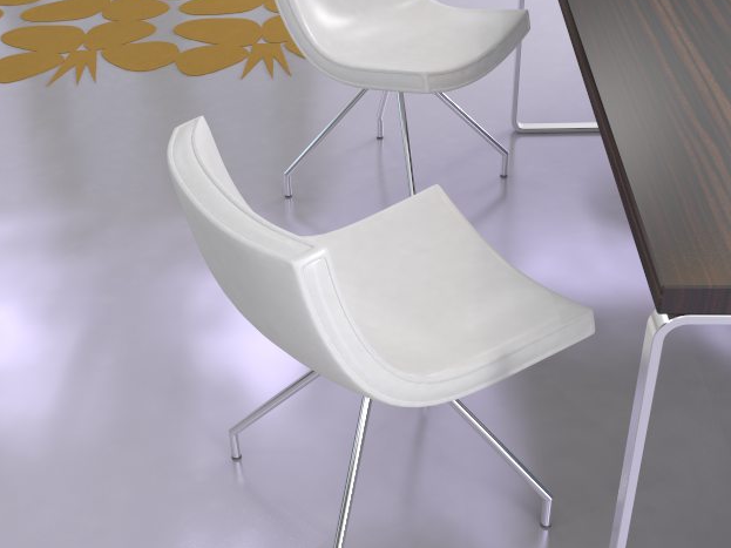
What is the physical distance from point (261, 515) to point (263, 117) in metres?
1.86

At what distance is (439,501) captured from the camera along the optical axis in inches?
83.7

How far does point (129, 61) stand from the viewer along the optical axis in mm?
4096

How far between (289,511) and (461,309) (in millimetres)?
577

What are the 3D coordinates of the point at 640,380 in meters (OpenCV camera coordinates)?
(0.39, 0.15, 1.50)

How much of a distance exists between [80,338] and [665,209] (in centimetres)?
159

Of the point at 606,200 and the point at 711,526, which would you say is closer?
the point at 711,526

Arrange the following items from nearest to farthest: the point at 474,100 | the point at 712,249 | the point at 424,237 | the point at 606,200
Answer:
the point at 712,249
the point at 424,237
the point at 606,200
the point at 474,100

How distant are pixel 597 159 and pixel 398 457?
146cm

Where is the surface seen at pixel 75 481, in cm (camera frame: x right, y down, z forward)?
(-62, 45, 218)

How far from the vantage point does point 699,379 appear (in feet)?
7.97

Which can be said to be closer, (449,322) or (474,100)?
(449,322)

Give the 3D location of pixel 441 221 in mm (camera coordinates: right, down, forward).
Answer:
(149, -104, 2082)

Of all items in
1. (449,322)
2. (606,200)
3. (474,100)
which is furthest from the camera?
(474,100)

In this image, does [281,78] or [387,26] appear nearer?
[387,26]

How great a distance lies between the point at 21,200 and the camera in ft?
10.5

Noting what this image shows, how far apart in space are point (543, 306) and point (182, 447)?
2.94 feet

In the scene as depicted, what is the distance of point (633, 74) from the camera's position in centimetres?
193

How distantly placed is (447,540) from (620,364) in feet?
2.27

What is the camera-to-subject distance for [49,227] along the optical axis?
3.06m

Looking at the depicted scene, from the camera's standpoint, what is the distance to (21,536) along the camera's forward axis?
2054 millimetres

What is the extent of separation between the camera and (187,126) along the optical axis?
70.1 inches

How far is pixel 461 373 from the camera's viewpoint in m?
1.71
